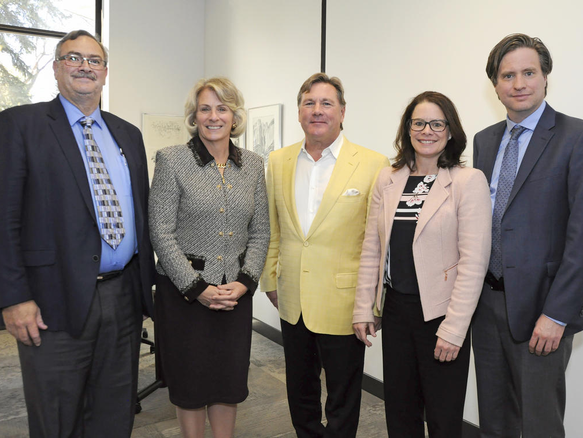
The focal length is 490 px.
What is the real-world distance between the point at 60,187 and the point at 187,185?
478mm

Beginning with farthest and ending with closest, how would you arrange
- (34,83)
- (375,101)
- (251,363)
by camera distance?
(34,83), (251,363), (375,101)

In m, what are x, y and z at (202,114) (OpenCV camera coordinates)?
(-0.38, -0.44, 2.09)

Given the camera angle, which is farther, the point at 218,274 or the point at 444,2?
the point at 444,2

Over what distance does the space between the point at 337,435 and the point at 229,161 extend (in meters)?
1.29

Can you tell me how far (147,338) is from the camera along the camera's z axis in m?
4.41

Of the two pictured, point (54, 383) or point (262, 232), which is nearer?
point (54, 383)

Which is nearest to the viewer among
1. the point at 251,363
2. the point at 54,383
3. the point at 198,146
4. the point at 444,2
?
the point at 54,383

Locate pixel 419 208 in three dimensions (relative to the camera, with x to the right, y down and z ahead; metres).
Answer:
(0.48, -0.04, 1.82)

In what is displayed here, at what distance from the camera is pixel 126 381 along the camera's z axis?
199cm

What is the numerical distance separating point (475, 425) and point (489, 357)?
43.8 inches

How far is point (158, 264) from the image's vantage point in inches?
82.5

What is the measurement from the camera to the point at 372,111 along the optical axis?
3.39 m

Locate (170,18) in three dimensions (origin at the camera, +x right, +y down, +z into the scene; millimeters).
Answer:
(-1396, -2308, 5683)

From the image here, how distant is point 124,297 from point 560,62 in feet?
7.20

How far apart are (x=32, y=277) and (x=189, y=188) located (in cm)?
66

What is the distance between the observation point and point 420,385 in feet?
6.17

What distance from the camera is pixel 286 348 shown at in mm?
2278

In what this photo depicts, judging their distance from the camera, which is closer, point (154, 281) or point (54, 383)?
point (54, 383)

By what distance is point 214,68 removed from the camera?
5675 millimetres

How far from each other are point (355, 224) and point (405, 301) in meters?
0.44

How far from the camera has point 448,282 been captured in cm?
177

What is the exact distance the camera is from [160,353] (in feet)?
7.00
